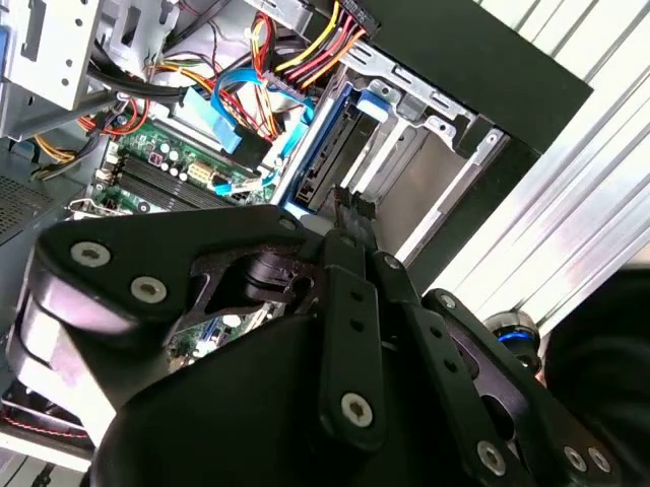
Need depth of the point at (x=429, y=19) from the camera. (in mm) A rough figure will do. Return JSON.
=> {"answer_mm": 173}
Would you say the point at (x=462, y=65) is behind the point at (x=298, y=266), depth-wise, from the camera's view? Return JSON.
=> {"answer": true}
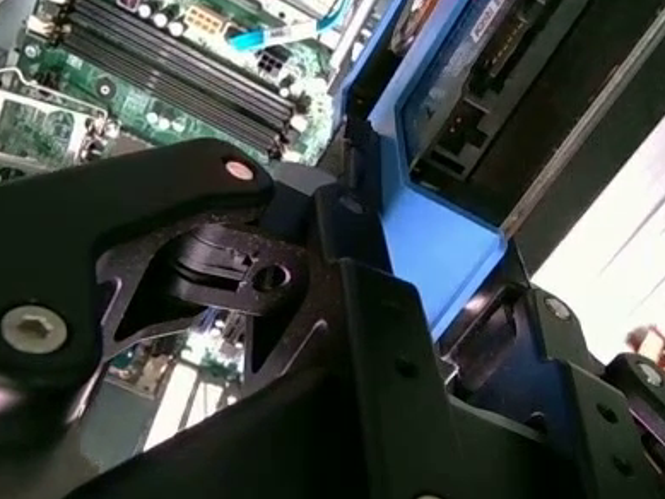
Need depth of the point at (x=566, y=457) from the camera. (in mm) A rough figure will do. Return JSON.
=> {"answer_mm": 85}
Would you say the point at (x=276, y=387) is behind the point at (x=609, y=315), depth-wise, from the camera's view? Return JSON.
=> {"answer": false}
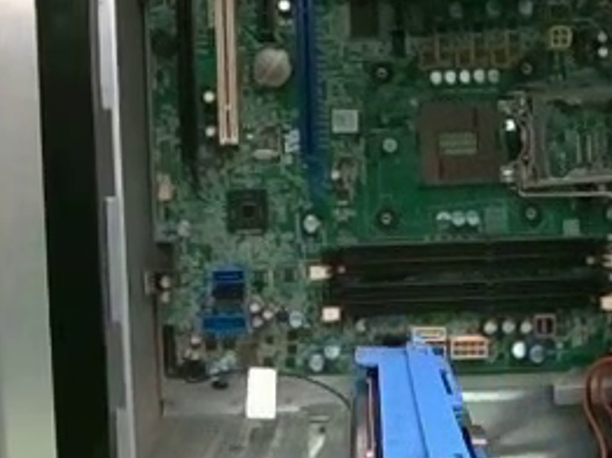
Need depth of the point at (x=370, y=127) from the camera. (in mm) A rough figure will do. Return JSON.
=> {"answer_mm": 476}
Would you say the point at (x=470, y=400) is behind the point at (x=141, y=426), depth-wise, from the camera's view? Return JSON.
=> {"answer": true}
